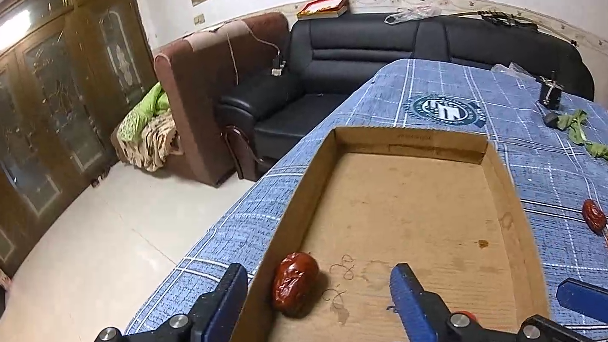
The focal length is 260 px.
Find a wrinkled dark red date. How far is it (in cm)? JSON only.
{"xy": [298, 270], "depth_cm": 18.8}
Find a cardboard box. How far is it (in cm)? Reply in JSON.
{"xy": [379, 198], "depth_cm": 26.9}
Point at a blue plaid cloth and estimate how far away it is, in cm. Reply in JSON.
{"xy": [538, 152], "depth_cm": 29.5}
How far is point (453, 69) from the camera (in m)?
0.57
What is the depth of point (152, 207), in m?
1.61
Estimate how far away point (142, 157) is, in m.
1.77
